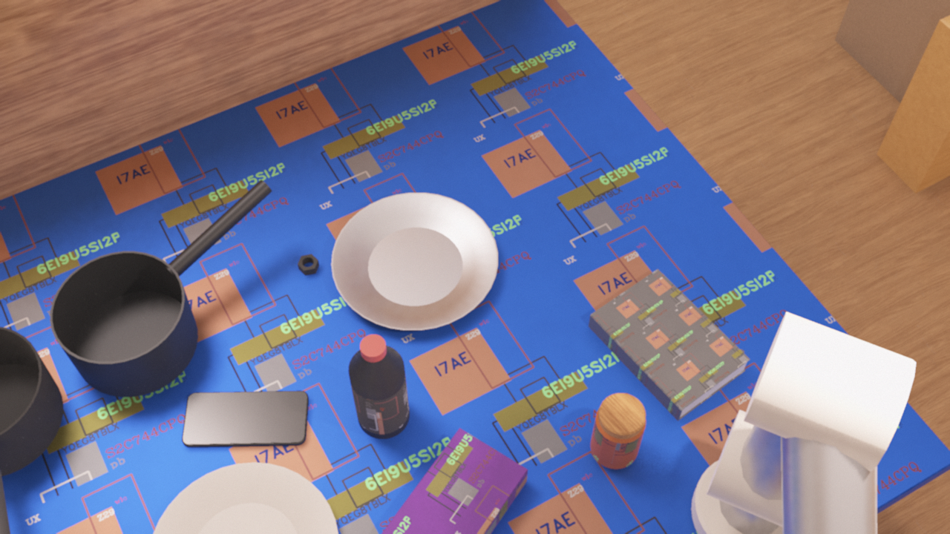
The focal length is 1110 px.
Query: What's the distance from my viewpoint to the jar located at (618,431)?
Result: From the lens, the jar located at (618,431) is about 1.31 metres away.
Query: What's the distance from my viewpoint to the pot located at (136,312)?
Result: From the lens, the pot located at (136,312) is about 1.52 metres away.
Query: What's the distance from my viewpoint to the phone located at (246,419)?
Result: From the lens, the phone located at (246,419) is about 1.42 metres away.
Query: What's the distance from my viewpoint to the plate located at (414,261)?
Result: From the lens, the plate located at (414,261) is about 1.57 metres away.
